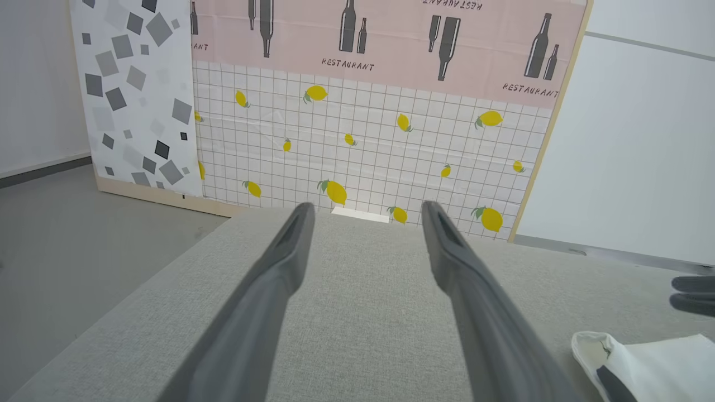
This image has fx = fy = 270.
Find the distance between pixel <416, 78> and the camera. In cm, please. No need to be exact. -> Depth: 88 centimeters.
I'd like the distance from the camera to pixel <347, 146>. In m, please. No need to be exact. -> Estimated at 0.99 meters.
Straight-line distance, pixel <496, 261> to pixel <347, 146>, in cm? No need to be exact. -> 67 centimeters
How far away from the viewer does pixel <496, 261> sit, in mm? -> Pixel <496, 261> sits about 434 millimeters away.
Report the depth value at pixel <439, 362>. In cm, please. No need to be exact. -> The camera is 26 centimeters from pixel <439, 362>.
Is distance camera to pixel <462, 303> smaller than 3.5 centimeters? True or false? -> False
